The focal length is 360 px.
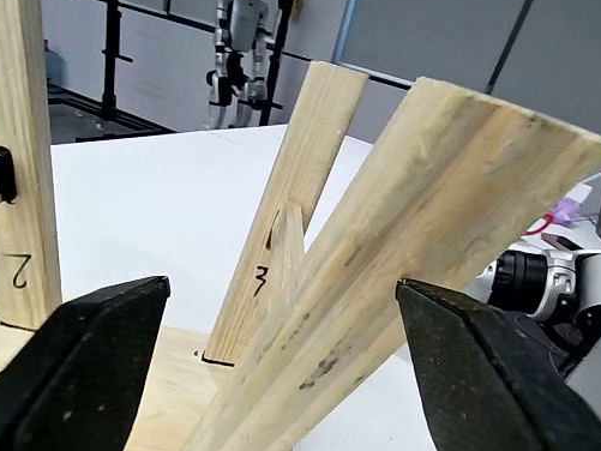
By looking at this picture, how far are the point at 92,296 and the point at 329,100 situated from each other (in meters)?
0.152

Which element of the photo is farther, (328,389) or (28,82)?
(28,82)

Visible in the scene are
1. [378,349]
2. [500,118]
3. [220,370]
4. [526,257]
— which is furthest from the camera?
[526,257]

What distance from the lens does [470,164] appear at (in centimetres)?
8.6

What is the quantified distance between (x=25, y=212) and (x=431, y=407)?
204mm

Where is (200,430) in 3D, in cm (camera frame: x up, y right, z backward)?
(-9.7, -4.7, -16.4)

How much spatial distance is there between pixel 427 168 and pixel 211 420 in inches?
5.56

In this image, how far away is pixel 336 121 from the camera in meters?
0.195

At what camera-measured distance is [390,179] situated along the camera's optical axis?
89mm

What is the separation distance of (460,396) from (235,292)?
185 mm

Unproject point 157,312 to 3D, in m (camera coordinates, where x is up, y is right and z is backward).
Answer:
(-0.023, -0.038, -0.094)

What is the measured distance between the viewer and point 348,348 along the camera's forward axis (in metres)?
0.113

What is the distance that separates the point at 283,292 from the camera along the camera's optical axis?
0.121m

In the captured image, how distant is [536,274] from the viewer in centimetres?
33.3

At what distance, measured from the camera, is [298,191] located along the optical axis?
20.9cm

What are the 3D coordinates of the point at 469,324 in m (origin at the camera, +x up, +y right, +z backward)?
(-0.019, 0.032, -0.068)

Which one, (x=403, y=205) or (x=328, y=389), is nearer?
(x=403, y=205)

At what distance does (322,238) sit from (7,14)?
0.489 feet

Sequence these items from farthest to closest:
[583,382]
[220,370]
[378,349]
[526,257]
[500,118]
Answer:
1. [526,257]
2. [220,370]
3. [583,382]
4. [378,349]
5. [500,118]

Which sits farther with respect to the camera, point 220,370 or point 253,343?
point 220,370

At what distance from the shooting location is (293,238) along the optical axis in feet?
0.560

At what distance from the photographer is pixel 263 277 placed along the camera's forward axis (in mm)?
227
